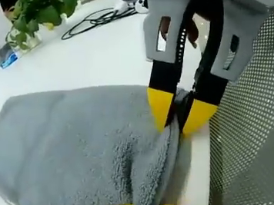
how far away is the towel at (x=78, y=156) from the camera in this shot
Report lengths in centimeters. 14.5 cm
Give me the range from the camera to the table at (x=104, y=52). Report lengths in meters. 0.327 m
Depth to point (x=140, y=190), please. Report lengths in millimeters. 108 mm
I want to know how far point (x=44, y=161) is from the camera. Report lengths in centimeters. 15.2 cm
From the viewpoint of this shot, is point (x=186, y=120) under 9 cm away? No
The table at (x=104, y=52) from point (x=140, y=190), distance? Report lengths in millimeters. 286 mm
